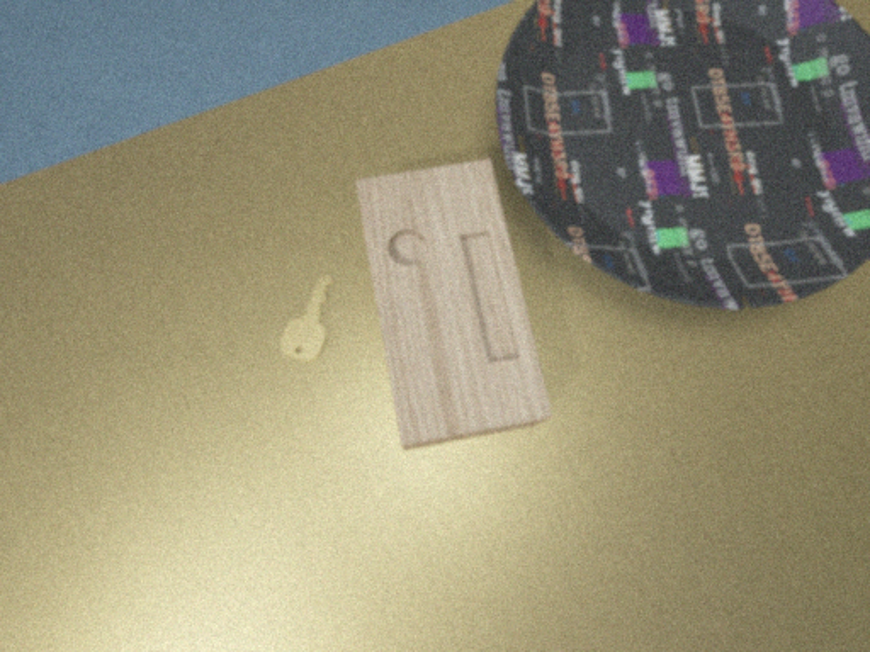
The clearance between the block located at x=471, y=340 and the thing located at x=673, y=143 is 1.6 cm.
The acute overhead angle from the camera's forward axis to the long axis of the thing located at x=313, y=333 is 13 degrees.
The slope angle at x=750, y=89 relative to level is 0 degrees.
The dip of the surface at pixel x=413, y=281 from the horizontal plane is 0 degrees.
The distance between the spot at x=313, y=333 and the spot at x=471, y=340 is 8.8 cm.
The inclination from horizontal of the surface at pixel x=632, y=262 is 27 degrees.
